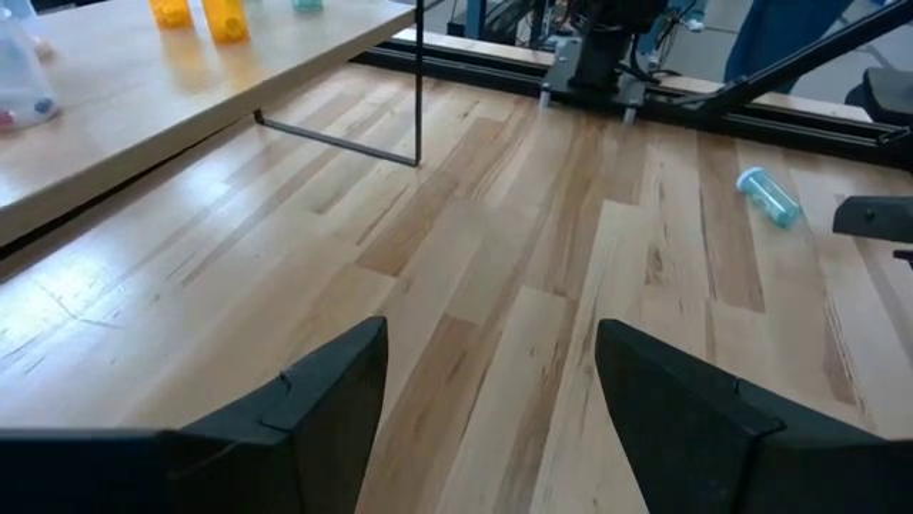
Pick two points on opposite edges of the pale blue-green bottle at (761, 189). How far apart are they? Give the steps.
True span: about 6.8 cm
Endpoints: (743, 171), (793, 221)
Span in pixels = sqrt((793 - 743)^2 + (221 - 171)^2) = 71 px
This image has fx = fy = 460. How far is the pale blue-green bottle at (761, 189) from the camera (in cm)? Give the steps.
Depth = focal length * true span / span in pixels = 460 * 6.8 / 71 = 44.1 cm
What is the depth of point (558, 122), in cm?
56.2
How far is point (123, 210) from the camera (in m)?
0.390
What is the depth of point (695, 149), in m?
0.530
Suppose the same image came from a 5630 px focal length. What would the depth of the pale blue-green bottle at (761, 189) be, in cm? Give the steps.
Depth = focal length * true span / span in pixels = 5630 * 6.8 / 71 = 539.2 cm
